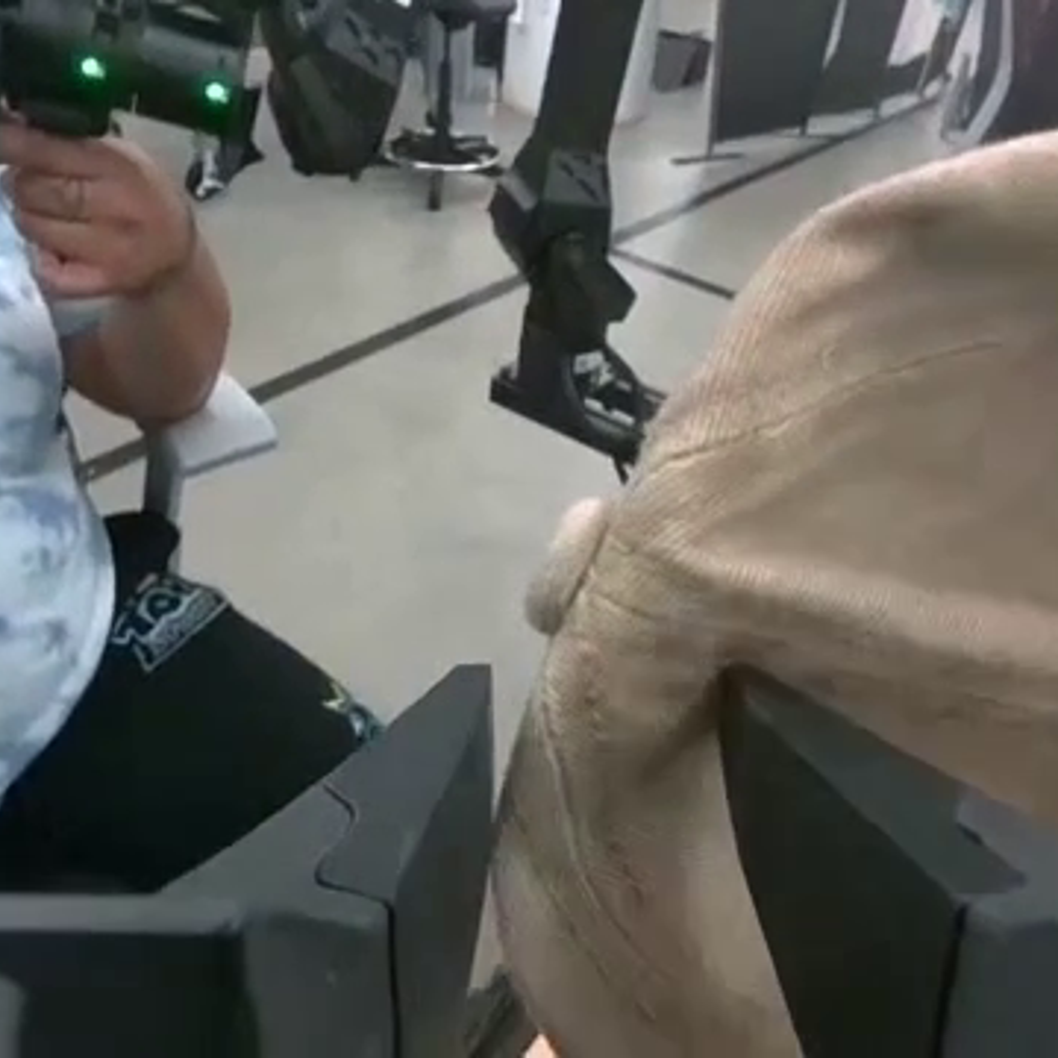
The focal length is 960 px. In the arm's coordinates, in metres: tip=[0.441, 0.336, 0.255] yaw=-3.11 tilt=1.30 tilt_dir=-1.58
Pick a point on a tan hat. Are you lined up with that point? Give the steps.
Tan hat: at (1038, 495)
Where the gripper would land if lowered vertically: (609, 694)
Error right in the image: about 0.046 m
Error up in the image: about 0.014 m
Image right, in the arm's axes = (cos(yaw), sin(yaw)) = (cos(-3.11), sin(-3.11)) = (-1.000, -0.032)
Image up, in the arm's axes = (-sin(yaw), cos(yaw)) = (0.032, -1.000)
Move = error right * image right + error up * image up = 0.046 * (-1.000, -0.032) + 0.014 * (0.032, -1.000) = (-0.046, -0.015) m
New position = tip + move = (0.441, 0.336) + (-0.046, -0.015) = (0.395, 0.321) m
Length of the move = sqrt((-0.046)^2 + (-0.015)^2) = 0.048 m
Lined up (within 0.02 m)? 0.048 >= 0.02, so no
